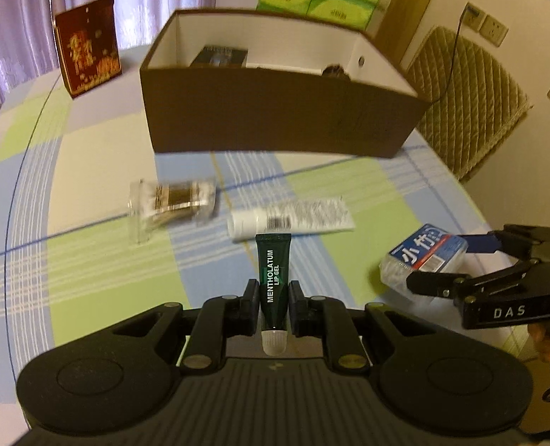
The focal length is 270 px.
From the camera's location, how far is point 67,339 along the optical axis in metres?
0.160

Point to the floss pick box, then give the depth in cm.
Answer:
(425, 255), 18.9 cm

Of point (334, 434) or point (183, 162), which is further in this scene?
point (183, 162)

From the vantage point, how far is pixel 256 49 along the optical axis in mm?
391

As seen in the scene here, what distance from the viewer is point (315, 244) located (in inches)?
10.23

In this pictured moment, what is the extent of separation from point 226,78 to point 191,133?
0.077 m

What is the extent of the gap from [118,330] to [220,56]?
394 mm

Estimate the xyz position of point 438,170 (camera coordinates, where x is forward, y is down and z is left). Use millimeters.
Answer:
(372, -87, -270)

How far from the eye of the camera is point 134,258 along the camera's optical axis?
0.216 metres

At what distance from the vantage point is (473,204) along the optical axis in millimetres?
350

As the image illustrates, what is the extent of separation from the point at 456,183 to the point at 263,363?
0.449 metres

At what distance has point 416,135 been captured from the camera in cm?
41.1

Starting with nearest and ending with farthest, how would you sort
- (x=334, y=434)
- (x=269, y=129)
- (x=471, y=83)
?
(x=334, y=434) → (x=269, y=129) → (x=471, y=83)

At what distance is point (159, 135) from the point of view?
0.842 feet

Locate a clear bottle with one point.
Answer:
[170,204]

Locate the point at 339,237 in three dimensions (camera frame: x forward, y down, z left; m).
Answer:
(0.270, 0.015, -0.067)

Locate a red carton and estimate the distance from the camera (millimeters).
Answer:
[87, 48], 253 millimeters

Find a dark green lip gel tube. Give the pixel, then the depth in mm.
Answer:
[274,272], 127 mm

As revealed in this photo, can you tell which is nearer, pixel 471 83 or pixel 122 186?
pixel 122 186

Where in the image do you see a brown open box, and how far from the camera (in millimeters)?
(277, 97), 240 millimeters

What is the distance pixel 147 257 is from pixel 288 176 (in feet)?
0.576

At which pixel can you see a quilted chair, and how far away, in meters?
(464,97), 0.580 meters

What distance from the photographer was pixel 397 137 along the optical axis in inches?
12.30
